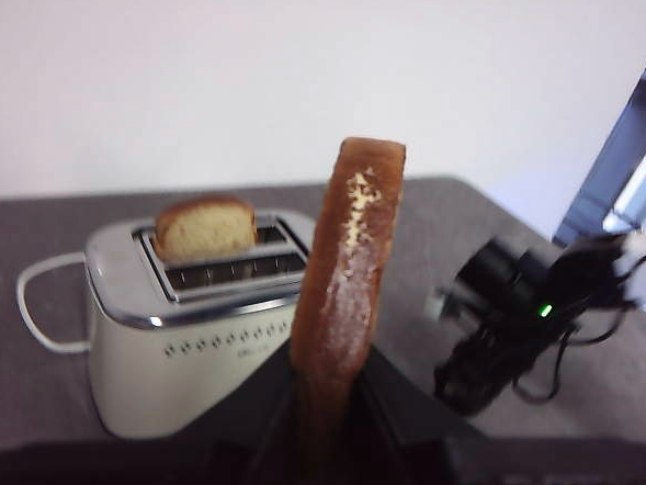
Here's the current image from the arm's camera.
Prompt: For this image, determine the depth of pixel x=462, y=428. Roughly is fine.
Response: approximately 83 millimeters

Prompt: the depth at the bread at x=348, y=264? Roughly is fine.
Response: approximately 100 millimeters

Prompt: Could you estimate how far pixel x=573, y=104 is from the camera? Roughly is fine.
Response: approximately 1449 millimeters

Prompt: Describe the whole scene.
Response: A dark gripper holds a slice of bread with a brown crust above a grey table. Behind it is a cream and silver toaster with another slice of bread in one slot. To the right is a black device with a green light and cables, and a pale wall fills the background.

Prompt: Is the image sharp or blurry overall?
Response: Blurry

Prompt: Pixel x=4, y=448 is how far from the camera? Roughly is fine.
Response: approximately 480 millimeters

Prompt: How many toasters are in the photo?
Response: There is one toaster.

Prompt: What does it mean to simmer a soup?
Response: Cooking it just below boiling

